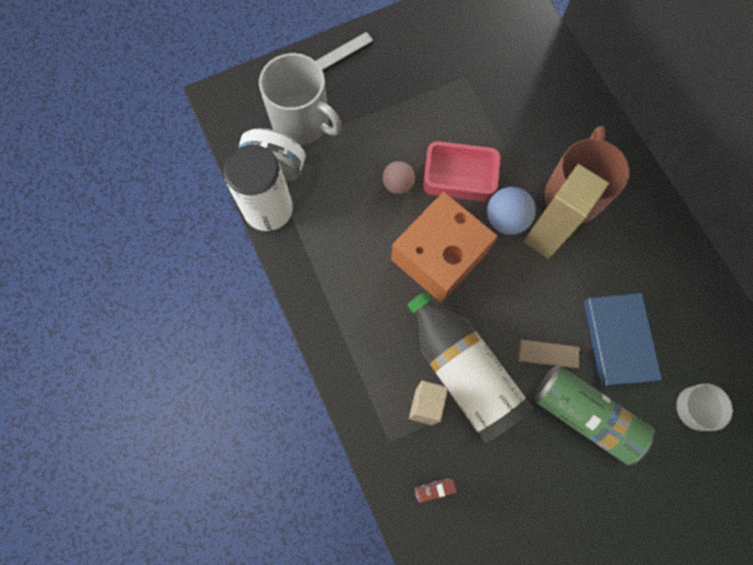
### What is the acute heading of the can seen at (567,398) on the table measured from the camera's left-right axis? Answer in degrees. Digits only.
35

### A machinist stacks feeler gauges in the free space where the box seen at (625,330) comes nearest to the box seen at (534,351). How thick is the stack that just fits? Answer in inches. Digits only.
0.8

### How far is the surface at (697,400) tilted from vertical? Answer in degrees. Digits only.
90

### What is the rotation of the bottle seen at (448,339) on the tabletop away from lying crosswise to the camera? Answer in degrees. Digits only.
56

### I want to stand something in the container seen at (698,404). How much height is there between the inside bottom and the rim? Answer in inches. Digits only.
0.7

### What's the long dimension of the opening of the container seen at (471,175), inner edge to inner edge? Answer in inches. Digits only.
3.5

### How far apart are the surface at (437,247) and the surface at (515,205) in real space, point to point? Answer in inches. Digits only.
4.6

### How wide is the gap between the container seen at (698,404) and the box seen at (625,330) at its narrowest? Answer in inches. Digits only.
1.3

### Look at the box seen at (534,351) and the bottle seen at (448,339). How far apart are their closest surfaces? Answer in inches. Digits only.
1.4

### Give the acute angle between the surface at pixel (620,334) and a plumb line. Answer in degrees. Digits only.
90

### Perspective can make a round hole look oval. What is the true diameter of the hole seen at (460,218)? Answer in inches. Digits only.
0.6

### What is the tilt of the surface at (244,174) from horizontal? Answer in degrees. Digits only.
0

